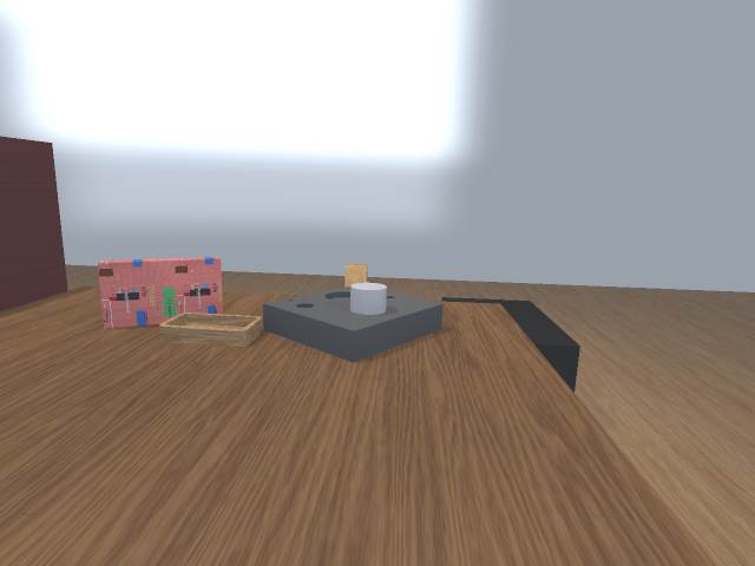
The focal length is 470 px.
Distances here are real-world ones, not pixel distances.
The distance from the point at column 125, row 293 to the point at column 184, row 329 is 0.108 m.
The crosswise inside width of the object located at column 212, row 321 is 0.049 m.
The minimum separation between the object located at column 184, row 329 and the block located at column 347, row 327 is 0.005 m.
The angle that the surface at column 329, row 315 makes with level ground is 0 degrees.
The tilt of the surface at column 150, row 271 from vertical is 0 degrees.
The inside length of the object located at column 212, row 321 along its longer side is 0.091 m.
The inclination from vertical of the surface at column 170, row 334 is 0 degrees.
